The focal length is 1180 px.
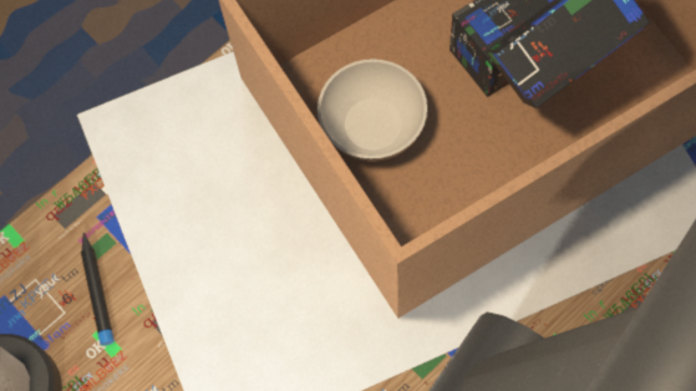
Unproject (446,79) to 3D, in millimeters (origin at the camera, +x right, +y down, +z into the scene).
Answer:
(100, -118, 1190)

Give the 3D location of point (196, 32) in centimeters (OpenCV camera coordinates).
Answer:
(-28.9, -30.9, 223.4)

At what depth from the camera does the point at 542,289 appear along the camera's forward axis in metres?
1.110

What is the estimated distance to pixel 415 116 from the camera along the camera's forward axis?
115.7 centimetres

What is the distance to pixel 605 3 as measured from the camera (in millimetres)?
1038

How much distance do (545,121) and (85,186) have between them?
46.3 cm

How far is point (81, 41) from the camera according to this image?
2.238 m

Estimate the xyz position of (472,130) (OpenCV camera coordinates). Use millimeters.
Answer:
(124, -65, 1169)

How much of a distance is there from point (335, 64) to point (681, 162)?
1.177 feet

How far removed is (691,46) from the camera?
1.159 metres

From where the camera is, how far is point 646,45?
1194 millimetres

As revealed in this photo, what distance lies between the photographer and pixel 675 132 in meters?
1.101

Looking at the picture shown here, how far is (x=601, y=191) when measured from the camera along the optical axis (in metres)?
1.134

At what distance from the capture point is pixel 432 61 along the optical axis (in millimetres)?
1198
